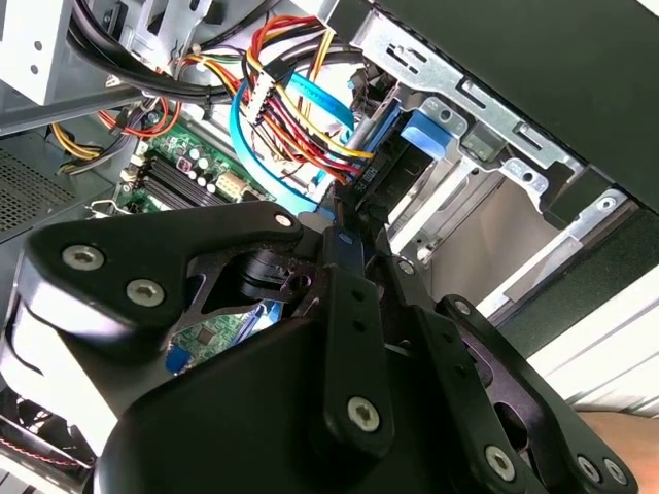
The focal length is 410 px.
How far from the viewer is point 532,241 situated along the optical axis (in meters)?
0.18

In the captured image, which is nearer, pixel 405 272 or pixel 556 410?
pixel 556 410

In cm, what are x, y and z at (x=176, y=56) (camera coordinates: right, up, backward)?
(-9.5, 11.8, -25.3)

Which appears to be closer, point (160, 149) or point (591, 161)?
point (591, 161)

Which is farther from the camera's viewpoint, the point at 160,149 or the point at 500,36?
the point at 160,149

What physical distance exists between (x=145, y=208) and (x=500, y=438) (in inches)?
14.21

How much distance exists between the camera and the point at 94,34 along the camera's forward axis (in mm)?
194

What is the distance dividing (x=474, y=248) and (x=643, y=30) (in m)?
0.17

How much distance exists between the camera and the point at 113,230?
0.262 ft

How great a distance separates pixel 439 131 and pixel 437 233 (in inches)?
7.72

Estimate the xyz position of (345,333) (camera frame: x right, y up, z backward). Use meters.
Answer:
(0.003, -0.017, -0.079)

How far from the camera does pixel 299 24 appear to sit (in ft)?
0.53

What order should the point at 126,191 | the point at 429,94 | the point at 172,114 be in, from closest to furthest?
the point at 429,94
the point at 172,114
the point at 126,191

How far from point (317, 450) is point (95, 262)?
49 mm

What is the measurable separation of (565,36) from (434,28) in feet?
0.12

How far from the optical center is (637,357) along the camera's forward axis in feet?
1.11

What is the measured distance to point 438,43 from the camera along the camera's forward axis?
0.383ft

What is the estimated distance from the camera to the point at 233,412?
0.06m

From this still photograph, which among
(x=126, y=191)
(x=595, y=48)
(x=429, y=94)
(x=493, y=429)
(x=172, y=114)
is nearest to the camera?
(x=493, y=429)

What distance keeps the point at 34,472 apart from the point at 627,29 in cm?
42.8

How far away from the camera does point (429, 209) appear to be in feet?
0.53

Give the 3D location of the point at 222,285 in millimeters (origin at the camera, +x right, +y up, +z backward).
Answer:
(-28, -11, -108)

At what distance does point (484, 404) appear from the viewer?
0.08 metres
